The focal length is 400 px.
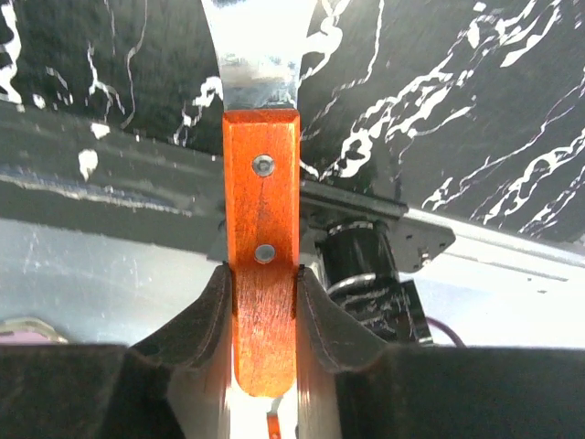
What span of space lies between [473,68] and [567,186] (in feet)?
0.560

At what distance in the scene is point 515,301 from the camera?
0.517 metres

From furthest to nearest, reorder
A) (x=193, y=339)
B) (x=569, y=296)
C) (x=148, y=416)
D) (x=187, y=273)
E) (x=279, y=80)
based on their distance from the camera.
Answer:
1. (x=569, y=296)
2. (x=187, y=273)
3. (x=279, y=80)
4. (x=193, y=339)
5. (x=148, y=416)

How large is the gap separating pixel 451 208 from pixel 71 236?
0.336m

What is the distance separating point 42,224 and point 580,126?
42.7 centimetres

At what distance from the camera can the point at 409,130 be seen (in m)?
0.284

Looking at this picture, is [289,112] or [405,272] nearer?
[289,112]

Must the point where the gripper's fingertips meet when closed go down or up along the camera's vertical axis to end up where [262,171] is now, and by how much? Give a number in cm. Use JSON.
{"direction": "up", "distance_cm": 3.4}

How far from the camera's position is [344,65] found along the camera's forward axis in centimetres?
24.0

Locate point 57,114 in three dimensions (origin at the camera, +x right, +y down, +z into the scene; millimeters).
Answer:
(-151, -67, 246)

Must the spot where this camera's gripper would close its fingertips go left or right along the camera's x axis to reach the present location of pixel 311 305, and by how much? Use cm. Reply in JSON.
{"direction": "right", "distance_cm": 2.0}

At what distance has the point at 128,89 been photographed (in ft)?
0.774

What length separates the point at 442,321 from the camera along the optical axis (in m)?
0.549

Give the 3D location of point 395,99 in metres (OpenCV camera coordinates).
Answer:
(0.067, -0.078, 0.262)

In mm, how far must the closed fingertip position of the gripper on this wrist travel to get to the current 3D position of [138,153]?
172

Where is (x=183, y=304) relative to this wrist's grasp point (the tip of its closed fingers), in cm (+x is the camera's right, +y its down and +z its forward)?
(-11.1, 7.8, 30.0)

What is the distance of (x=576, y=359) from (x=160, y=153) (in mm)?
277

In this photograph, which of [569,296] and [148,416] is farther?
[569,296]

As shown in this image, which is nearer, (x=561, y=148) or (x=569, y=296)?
(x=561, y=148)

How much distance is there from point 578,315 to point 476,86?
0.337 m

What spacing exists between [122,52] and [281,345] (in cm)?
18.3

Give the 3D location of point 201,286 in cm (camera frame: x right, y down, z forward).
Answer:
(-9.9, 7.3, 42.4)

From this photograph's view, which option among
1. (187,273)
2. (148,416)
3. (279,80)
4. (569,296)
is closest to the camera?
(148,416)

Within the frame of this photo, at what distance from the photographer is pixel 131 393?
0.141 feet

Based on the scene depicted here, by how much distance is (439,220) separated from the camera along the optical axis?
0.372 meters

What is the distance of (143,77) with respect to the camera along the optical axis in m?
0.232

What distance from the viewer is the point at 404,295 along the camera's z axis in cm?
27.6
